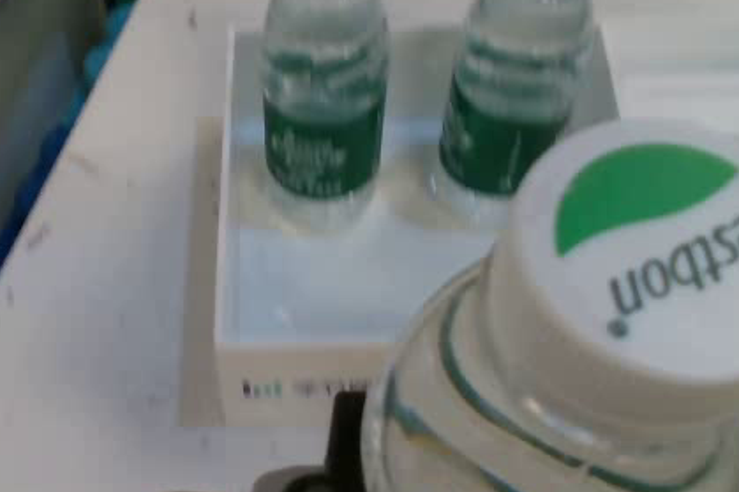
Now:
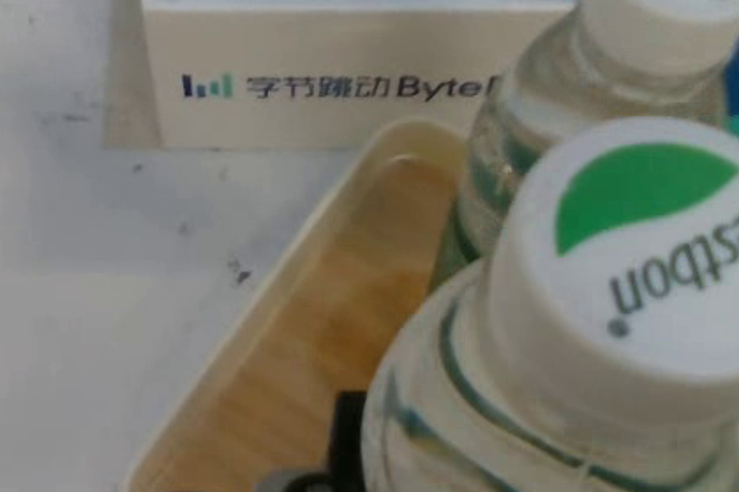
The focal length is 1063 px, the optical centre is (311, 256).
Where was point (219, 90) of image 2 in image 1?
[271, 391]
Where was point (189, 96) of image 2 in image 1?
[247, 395]
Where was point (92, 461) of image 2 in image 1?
out of view
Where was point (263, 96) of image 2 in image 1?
[305, 395]
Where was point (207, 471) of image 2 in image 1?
out of view
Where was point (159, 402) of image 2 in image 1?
out of view
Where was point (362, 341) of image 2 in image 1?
out of view
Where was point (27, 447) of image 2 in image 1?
out of view
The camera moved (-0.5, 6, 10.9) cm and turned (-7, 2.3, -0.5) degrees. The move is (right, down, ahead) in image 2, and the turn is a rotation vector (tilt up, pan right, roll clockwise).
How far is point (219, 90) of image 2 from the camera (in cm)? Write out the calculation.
Same point in image 1: (271, 391)
Lens distortion: small
With the camera's turn undone = (271, 391) rotated by (7, -2.3, 0.5) degrees = (228, 260)
Shift in y = 260 - 90 = 170 px
Pixels from centre = 260 - 256 = 4 px
Depth = (focal length * move down - pixels from centre * move ahead) / shift = (1063 * 6 - 4 * 10.9) / 170 = (6378 - 43.6) / 170 = 6334.4 / 170 = 37.3 cm
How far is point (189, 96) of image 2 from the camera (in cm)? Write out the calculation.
Same point in image 1: (247, 395)
Lens distortion: small
With the camera's turn undone = (247, 395) rotated by (7, -2.3, 0.5) degrees = (204, 264)
Shift in y = 264 - 96 = 168 px
Pixels from centre = 264 - 256 = 8 px
Depth = (focal length * move down - pixels from centre * move ahead) / shift = (1063 * 6 - 8 * 10.9) / 168 = (6378 - 87.2) / 168 = 6290.8 / 168 = 37.4 cm
